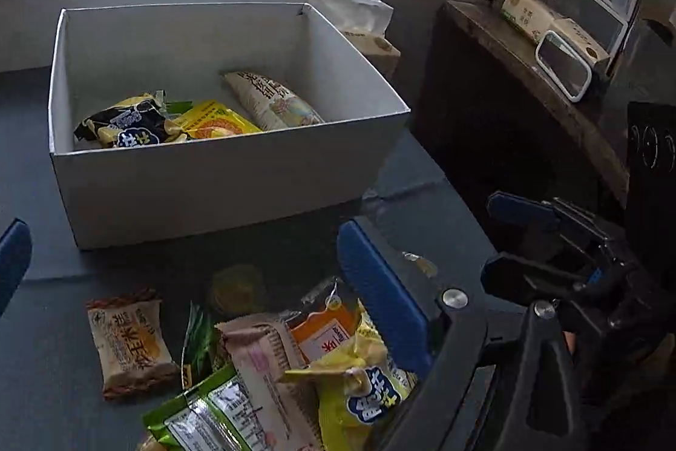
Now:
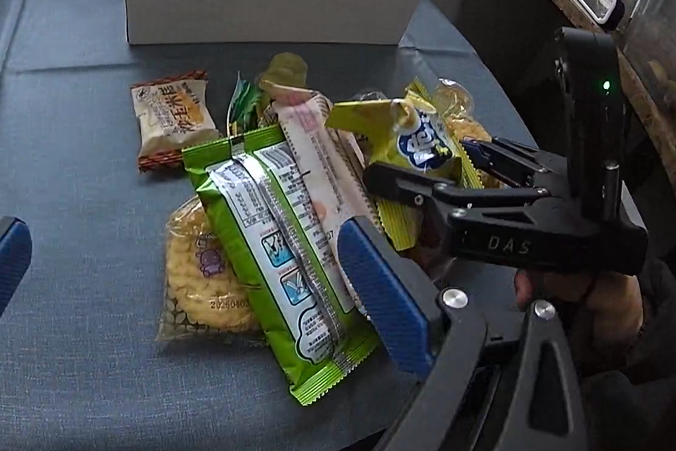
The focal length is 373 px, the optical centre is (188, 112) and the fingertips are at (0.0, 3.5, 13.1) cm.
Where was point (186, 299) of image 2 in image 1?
out of view
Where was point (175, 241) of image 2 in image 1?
out of view
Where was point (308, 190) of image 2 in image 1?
[260, 422]
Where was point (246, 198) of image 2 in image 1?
[202, 444]
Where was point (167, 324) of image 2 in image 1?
out of view
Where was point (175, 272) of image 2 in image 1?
out of view
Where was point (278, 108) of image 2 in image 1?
[231, 348]
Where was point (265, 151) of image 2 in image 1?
[219, 392]
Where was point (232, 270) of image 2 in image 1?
out of view
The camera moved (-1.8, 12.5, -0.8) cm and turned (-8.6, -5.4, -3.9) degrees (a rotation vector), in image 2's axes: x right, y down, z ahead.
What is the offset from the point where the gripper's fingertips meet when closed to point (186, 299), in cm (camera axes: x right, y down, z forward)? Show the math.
Match in image 1: out of view, so can't triangulate
Depth by eye ≈ 17.2 cm
Right of the camera ≈ -0.1 cm
Down from the camera ≈ 9.5 cm
Offset = (right, down, depth) - fingertips = (-0.1, 9.5, 17.2) - (0.0, 3.5, 13.1) = (-0.1, 6.0, 4.1) cm
Would the fingertips close on that exact spot? no
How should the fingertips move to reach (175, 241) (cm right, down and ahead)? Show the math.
Match in image 1: out of view, so can't triangulate
Depth by eye ≈ 19.1 cm
Right of the camera ≈ -0.7 cm
Down from the camera ≈ 6.9 cm
Offset = (right, down, depth) - fingertips = (-0.7, 6.9, 19.1) - (0.0, 3.5, 13.1) = (-0.7, 3.4, 6.0) cm
Would the fingertips close on that exact spot? no
